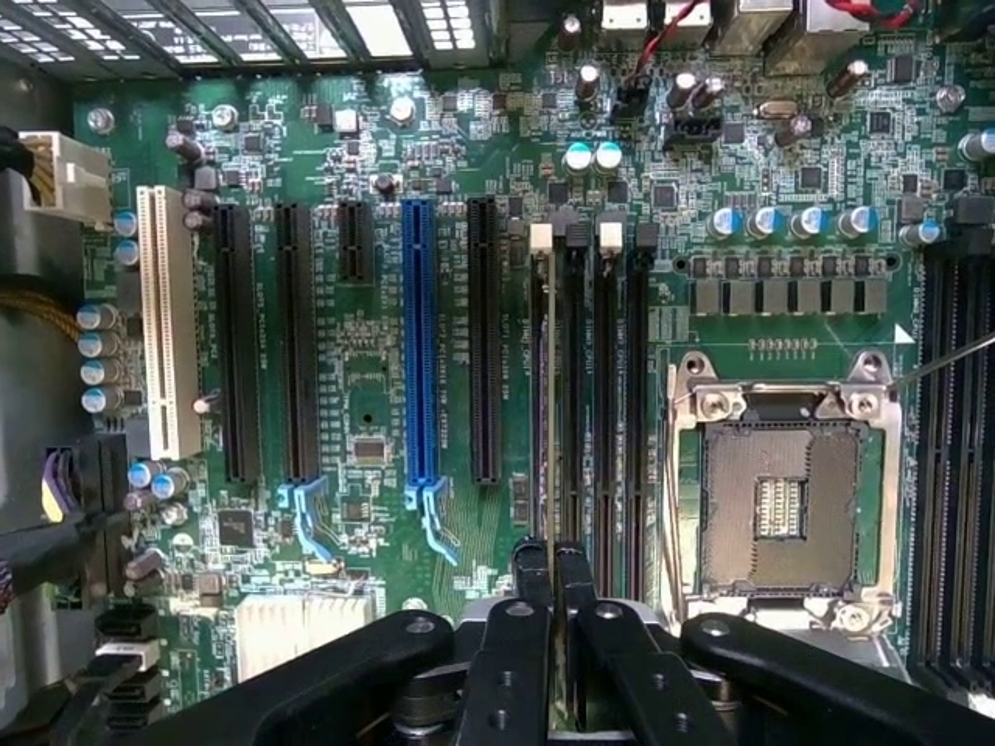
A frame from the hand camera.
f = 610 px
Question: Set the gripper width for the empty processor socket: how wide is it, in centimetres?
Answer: 4.8

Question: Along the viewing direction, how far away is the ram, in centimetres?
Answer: 19.7

